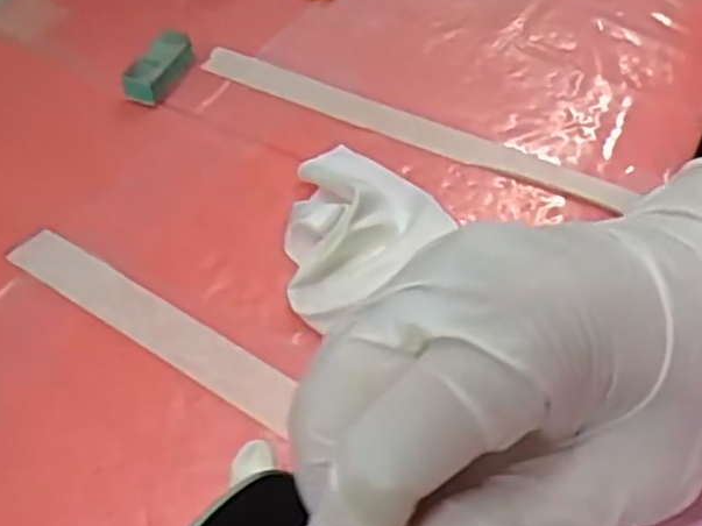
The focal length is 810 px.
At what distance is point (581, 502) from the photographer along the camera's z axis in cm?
16.0

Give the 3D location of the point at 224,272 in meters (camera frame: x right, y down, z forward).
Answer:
(-0.048, 0.004, 0.306)

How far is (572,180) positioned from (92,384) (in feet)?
0.692

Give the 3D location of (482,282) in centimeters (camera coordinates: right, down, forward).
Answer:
(2.6, 0.4, 15.7)

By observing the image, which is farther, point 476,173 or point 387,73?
point 387,73

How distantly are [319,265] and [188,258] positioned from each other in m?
0.051

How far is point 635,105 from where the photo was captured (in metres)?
0.381

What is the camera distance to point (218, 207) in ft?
1.066

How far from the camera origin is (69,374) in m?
0.277

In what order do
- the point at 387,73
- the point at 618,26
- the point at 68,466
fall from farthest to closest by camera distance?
the point at 618,26, the point at 387,73, the point at 68,466

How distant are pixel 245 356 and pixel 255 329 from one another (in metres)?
0.011

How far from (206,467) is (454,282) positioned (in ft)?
0.417

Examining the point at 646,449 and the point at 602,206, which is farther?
the point at 602,206

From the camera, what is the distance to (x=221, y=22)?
1.341 ft

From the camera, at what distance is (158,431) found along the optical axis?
0.262m

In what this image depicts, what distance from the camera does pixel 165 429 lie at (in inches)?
10.32

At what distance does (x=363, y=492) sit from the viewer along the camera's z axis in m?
0.149

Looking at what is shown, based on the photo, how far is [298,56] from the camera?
1.301ft

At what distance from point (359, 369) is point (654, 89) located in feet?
0.961

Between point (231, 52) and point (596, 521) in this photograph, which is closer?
point (596, 521)

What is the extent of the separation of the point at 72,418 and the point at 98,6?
0.762 feet

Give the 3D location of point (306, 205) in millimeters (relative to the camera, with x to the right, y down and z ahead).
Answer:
(-18, -23, 319)

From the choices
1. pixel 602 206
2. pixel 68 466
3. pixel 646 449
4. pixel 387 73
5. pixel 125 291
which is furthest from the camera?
pixel 387 73
